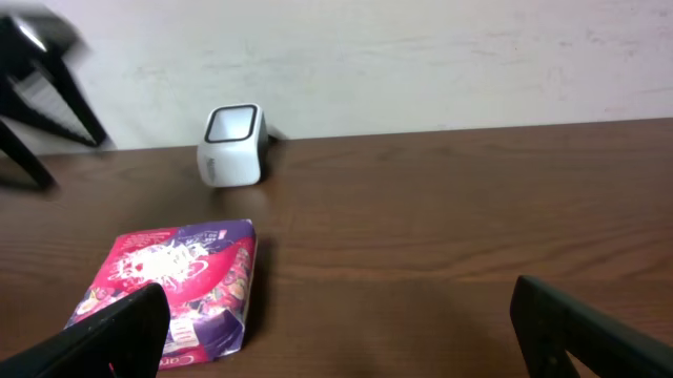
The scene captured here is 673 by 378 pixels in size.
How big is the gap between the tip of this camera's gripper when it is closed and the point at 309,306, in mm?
217

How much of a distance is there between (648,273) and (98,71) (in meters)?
0.789

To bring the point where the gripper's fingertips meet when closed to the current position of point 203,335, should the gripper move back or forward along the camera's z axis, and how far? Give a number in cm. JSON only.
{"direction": "forward", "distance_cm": 14.3}

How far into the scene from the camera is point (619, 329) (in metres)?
0.066

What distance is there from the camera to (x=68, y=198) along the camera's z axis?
518 mm

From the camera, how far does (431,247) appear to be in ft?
1.137

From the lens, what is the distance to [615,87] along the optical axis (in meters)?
0.524

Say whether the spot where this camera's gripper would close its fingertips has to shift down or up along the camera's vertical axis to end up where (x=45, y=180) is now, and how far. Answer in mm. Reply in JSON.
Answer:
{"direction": "up", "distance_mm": 41}

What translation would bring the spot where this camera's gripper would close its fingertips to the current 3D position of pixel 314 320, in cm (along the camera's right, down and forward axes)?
(-1.5, 7.7, 19.1)

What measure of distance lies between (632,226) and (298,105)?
472mm

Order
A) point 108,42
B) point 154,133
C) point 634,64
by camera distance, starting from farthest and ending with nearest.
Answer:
point 154,133, point 108,42, point 634,64

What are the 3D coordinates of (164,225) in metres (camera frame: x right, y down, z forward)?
(-0.213, 0.048, 0.429)

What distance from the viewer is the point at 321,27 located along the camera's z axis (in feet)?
1.697

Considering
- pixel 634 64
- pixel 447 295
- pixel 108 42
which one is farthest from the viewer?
pixel 108 42

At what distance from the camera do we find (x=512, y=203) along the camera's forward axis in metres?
0.394

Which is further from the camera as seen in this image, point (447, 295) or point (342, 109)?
point (342, 109)

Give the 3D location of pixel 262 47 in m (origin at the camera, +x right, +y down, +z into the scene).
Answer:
(-0.113, -0.222, 0.540)

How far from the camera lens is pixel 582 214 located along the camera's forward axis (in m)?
0.364

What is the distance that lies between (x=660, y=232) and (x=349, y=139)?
0.414 metres

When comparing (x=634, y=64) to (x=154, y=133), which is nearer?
(x=634, y=64)

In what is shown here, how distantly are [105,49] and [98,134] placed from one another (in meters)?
0.435

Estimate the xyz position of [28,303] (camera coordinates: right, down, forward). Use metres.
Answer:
(-0.304, 0.116, 0.337)

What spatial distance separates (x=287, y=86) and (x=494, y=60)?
0.328m

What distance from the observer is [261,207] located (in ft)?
1.449

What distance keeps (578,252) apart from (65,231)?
1.952ft

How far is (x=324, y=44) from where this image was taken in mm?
529

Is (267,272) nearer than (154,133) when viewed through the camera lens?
Yes
